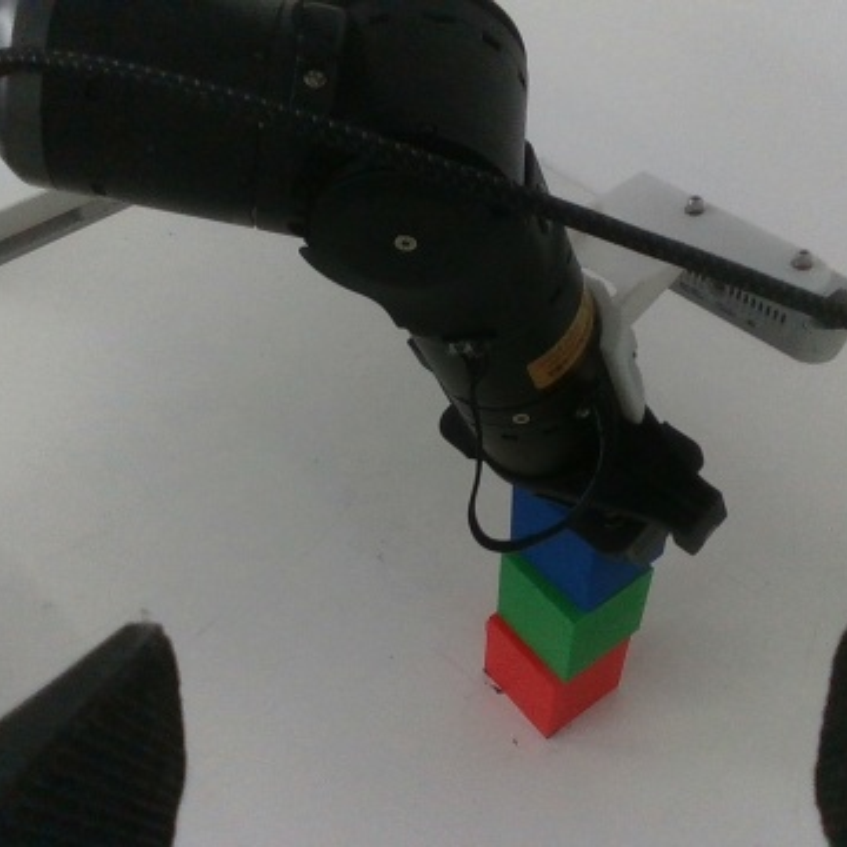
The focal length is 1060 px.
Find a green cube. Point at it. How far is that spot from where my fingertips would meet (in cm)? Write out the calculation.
Where the fingertips would meet: pixel (504, 705), depth ≈ 11.9 cm
Green cube: pixel (568, 634), depth ≈ 46.4 cm
Ahead = object depth - fingertip depth = 46.4 - 11.9 = 34.5 cm
Right of the fingertips ≈ 4.7 cm
Down from the fingertips ≈ 6.1 cm
Total distance = √(ahead² + right² + down²) = √(34.5² + 4.7² + 6.1²) = 35.3 cm
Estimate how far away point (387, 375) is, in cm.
69.7
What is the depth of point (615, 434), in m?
0.368
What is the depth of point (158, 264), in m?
0.769
